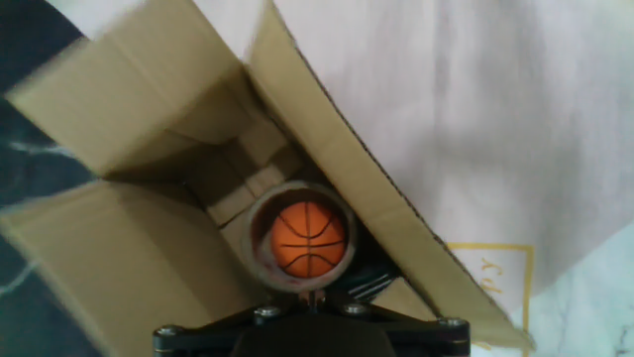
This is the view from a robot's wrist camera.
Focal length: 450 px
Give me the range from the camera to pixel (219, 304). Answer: Approx. 27.8 centimeters.
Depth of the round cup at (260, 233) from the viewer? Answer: Approx. 34.5 centimeters.
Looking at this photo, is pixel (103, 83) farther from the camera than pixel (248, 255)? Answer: No.
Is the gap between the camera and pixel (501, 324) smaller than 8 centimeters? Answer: No.
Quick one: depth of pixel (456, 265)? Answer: Approx. 19.9 centimeters.
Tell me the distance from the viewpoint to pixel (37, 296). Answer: Approx. 39.2 centimeters.
